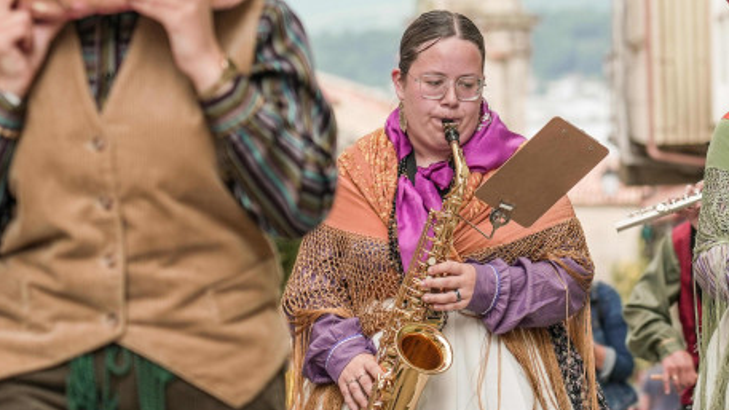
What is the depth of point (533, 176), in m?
6.26
